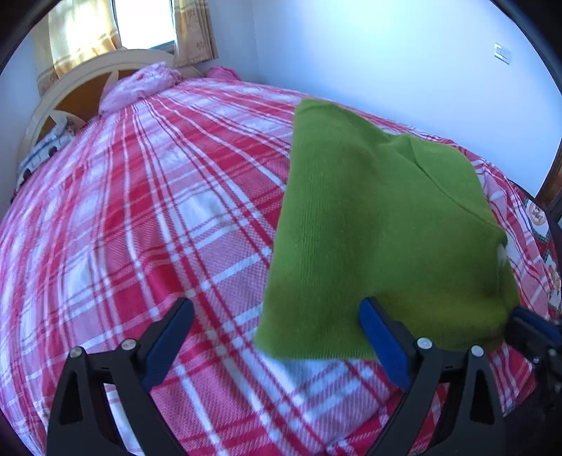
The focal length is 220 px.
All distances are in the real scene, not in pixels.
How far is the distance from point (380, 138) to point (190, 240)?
23.2cm

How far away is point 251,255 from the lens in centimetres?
17.4

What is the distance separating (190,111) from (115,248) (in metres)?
0.477

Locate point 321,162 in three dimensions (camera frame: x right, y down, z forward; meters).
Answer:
(0.036, -0.060, 0.154)

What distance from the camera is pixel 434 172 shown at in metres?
0.164

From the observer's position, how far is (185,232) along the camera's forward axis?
0.190 metres

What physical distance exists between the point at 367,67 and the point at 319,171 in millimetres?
1380

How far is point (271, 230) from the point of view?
187 millimetres

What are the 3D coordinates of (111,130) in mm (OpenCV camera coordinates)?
(-613, -420, 563)

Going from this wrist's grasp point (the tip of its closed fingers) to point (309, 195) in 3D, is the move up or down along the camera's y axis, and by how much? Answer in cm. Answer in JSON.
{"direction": "up", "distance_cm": 6.5}

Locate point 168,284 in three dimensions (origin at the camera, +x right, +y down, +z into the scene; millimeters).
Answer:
(-86, 35, 159)

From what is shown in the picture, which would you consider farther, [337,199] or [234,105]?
[234,105]

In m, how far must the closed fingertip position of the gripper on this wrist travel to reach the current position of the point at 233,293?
0.040

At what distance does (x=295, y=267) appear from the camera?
0.121 metres

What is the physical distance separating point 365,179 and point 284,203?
0.223ft

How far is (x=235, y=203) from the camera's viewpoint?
209 mm

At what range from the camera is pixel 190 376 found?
0.120 meters

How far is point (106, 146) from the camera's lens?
44.3 cm

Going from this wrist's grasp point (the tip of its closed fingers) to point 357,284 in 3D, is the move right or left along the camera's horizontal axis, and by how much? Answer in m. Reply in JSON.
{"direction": "right", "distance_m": 0.047}

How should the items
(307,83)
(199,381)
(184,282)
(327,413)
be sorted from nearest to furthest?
(327,413)
(199,381)
(184,282)
(307,83)

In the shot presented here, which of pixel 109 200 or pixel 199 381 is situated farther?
pixel 109 200

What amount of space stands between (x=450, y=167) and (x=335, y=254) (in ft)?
0.552

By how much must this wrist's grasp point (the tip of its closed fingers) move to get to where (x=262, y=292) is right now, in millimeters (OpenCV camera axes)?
(-8, 3, 27)

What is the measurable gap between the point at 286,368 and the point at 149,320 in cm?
10.9

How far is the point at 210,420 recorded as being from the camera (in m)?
0.101

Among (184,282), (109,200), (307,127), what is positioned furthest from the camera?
(109,200)

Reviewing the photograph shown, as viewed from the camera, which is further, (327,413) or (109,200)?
(109,200)
